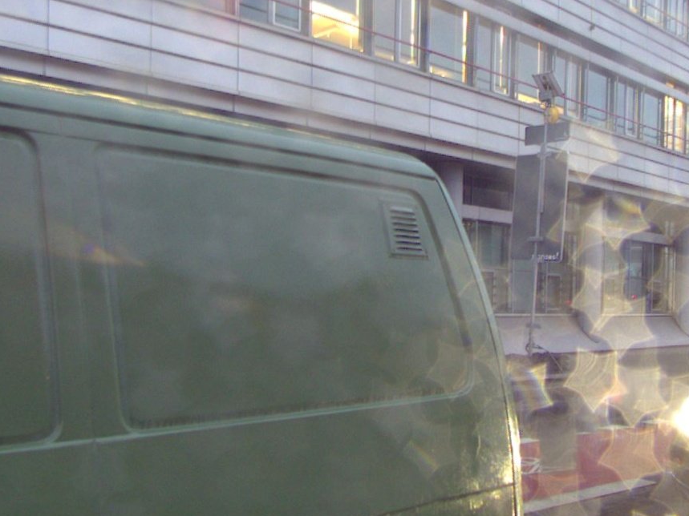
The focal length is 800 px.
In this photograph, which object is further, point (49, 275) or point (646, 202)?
point (646, 202)

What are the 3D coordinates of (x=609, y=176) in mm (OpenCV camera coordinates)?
(6873, -2010, 20667)

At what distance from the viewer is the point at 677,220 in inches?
1023

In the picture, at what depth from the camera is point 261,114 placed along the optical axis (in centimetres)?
184

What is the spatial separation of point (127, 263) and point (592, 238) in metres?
20.9

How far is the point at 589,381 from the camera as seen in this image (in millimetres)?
15062

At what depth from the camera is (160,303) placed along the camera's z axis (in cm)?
150

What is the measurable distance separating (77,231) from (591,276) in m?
20.9

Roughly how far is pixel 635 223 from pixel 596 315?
458 cm

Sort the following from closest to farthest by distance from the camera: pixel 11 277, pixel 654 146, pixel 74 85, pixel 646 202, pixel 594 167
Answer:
pixel 11 277 < pixel 74 85 < pixel 594 167 < pixel 654 146 < pixel 646 202

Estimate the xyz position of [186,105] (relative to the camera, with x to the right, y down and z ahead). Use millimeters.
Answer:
(-332, -308, 1710)

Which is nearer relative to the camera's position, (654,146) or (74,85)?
(74,85)

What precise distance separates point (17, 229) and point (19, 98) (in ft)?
0.72

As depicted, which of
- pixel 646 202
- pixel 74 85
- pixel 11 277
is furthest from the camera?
pixel 646 202

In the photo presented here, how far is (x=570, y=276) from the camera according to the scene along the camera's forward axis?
71.1 ft

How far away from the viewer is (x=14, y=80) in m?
1.45

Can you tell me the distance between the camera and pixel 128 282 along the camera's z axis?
4.83 ft

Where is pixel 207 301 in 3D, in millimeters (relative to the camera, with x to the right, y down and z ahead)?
(-242, 77, 1411)

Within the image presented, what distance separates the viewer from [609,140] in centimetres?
2050

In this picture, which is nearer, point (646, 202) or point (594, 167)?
point (594, 167)

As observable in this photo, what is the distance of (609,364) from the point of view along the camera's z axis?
59.8 ft

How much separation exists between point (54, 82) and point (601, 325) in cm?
2103

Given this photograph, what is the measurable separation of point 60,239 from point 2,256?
0.09 metres
